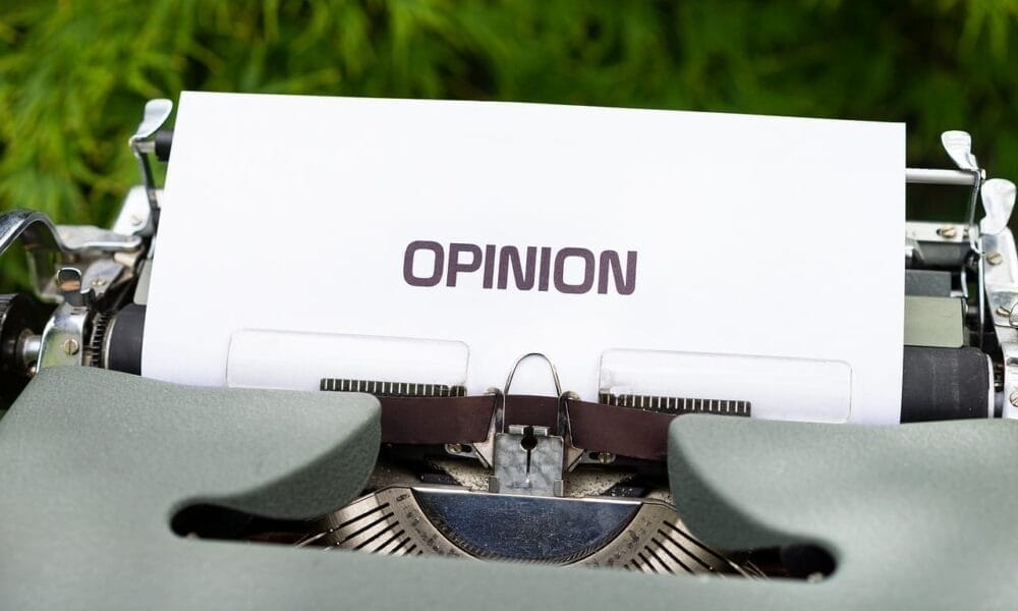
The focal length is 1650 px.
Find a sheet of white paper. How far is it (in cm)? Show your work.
Position in the image: (540, 189)
Edge pixels: (163, 220), (896, 245)
Apparent span = sqrt((896 - 163)**2 + (245 - 220)**2) = 733 px
Real span ~ 20.7 cm
Distance from the camera = focal length * real span / apparent span = 1650 * 20.7 / 733 = 46.6 cm
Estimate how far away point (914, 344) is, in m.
0.469
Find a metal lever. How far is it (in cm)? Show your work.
Position in the image: (148, 147)
Edge pixels: (148, 227), (152, 100)
Apparent span = sqrt((152 - 148)**2 + (227 - 100)**2) = 127 px
Real span ~ 3.9 cm
Distance from the camera = focal length * real span / apparent span = 1650 * 3.9 / 127 = 50.7 cm
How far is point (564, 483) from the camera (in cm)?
45.7
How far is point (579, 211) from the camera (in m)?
0.467
